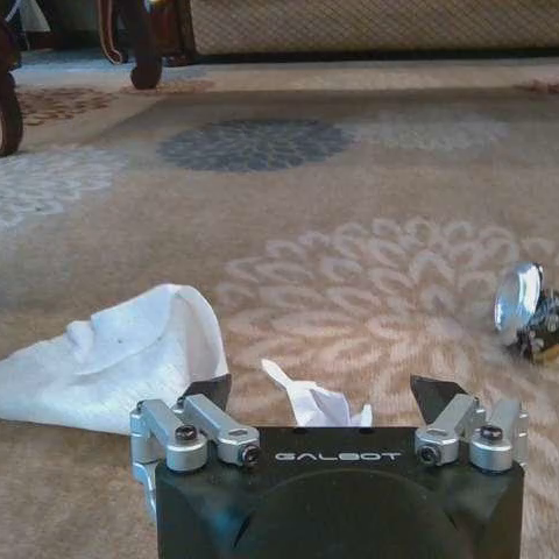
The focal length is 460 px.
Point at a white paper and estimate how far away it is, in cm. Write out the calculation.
Pixel: (143, 348)
Edges: (16, 420), (216, 320)
Size in the image = sqrt((216 - 16)**2 + (420 - 320)**2) = 224 px
Real size ~ 15.2 cm
Depth = focal length * real size / size in the image = 460 * 15.2 / 224 = 31.2 cm
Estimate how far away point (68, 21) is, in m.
2.53
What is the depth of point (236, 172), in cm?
73.2
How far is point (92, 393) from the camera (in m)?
0.30
